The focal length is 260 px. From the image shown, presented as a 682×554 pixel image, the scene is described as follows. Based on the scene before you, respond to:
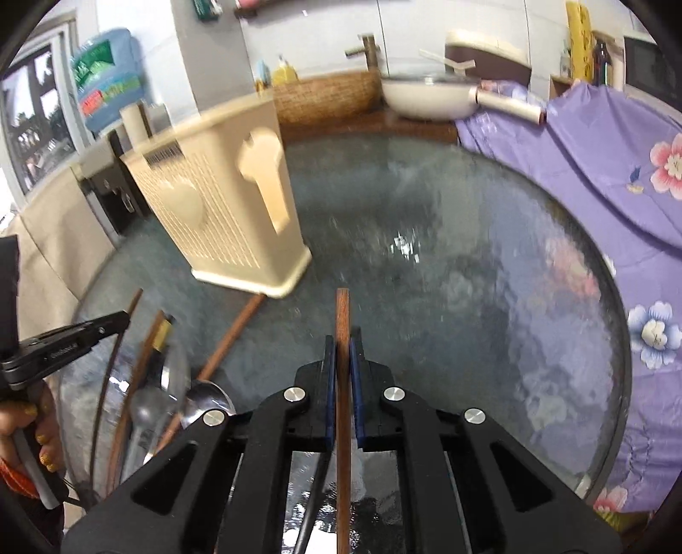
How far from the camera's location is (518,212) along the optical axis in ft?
0.86

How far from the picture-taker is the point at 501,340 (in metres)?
0.16

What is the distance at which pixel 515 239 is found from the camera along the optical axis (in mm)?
231

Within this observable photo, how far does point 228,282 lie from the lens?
9.55 inches

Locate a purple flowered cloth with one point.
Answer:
(597,171)

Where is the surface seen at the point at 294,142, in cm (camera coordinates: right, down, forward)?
(-11.2, -32.3, 57.5)

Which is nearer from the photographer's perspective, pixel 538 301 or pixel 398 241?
pixel 538 301

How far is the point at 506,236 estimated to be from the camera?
0.778 feet

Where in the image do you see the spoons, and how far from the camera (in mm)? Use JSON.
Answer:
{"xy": [205, 401], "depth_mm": 140}

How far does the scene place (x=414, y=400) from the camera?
0.07 metres

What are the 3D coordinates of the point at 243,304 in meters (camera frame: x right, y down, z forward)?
(-0.088, 0.027, 0.227)

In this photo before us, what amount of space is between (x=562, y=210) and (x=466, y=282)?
22.3 cm

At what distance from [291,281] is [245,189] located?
0.10 metres

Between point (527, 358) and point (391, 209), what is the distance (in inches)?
8.59

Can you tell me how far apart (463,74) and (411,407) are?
0.78m

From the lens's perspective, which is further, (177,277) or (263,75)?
(263,75)

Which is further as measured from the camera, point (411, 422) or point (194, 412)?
point (194, 412)

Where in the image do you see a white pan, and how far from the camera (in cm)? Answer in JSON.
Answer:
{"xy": [426, 96], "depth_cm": 49.6}

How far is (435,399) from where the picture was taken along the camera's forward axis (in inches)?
5.65

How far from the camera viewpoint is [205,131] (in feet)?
0.39
